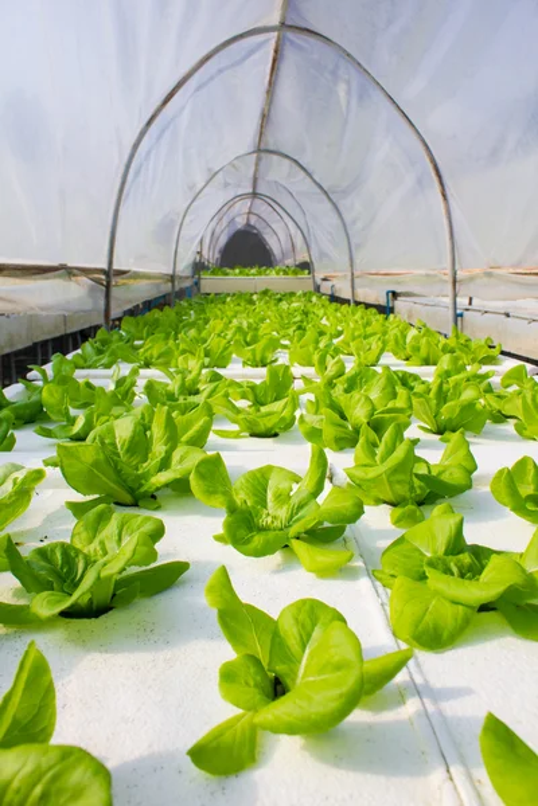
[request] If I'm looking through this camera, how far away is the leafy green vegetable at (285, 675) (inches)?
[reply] The range from the camera to the leafy green vegetable at (285, 675) is 36.1in.
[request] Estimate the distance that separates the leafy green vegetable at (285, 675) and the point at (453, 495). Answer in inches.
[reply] The Euclidean distance from the leafy green vegetable at (285, 675) to the point at (453, 495) measures 9.5in.
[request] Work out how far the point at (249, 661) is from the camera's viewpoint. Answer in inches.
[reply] Relative to the camera, the point at (249, 661) sits at a depth of 36.2in.
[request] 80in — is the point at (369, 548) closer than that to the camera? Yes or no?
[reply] Yes
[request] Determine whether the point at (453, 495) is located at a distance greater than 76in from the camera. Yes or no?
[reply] No
